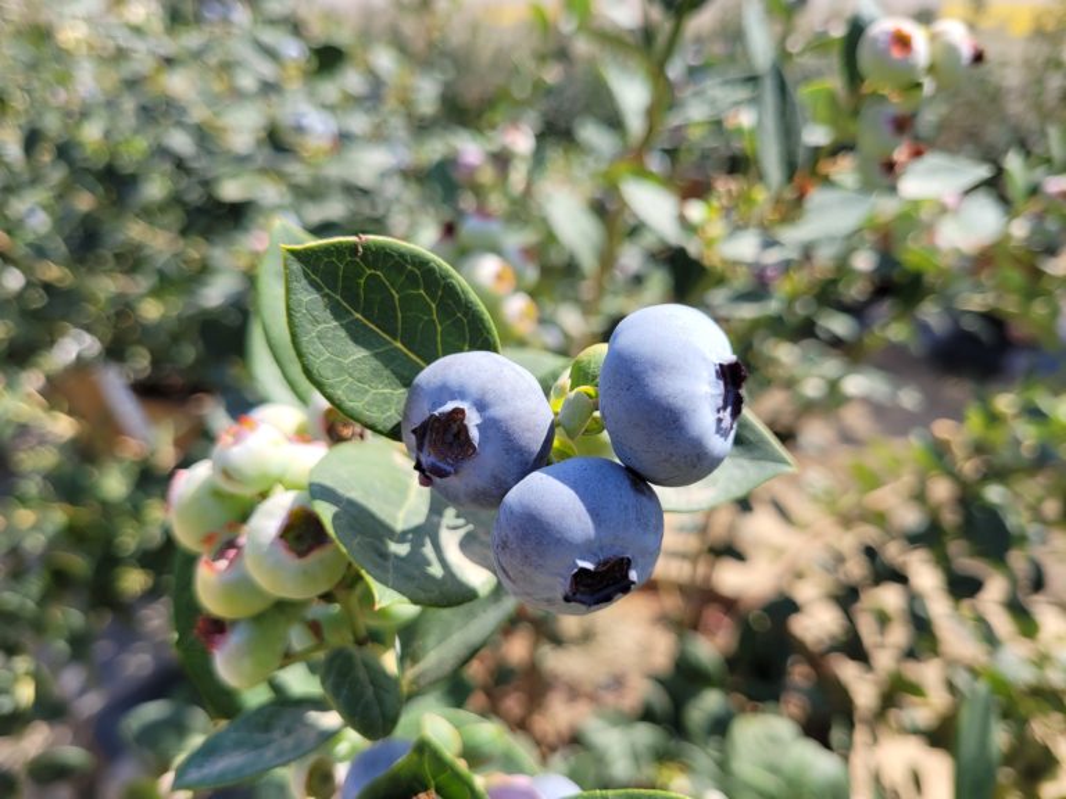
depth of the surface at (276, 526)
(a) 16.9cm (b) 25.6cm (c) 11.2cm
Answer: (c) 11.2cm
What is the distance between the ripe blue blueberry at (671, 394) and the pale green unripe fruit at (292, 548), measured point to point?
(a) 4.4cm (b) 1.2cm (c) 2.3cm (d) 8.5cm
Answer: (a) 4.4cm
I want to know how far the surface at (476, 372) is from the camera.
(a) 4.4cm (b) 9.4cm (c) 2.0cm
Answer: (b) 9.4cm
the pale green unripe fruit at (292, 548) vs the berry cluster at (579, 493), which is further away
(a) the berry cluster (b) the pale green unripe fruit
Answer: (b) the pale green unripe fruit
The ripe blue blueberry at (671, 394): more than 7.3cm from the lens or not?
(a) Yes (b) No
Answer: (a) Yes
Based on this photo, what's the distance between the green leaf at (376, 322) and the berry cluster at (579, 493)?
(a) 1.4cm (b) 5.7cm (c) 11.3cm (d) 2.9cm
Answer: (d) 2.9cm
Where along the depth axis is the green leaf at (376, 322), counting from the camera?
(a) 7.0cm (b) 10.5cm
Answer: (b) 10.5cm
From the camera, how far is the surface at (387, 304)?
(a) 10.5cm (b) 6.2cm (c) 17.8cm
Answer: (a) 10.5cm
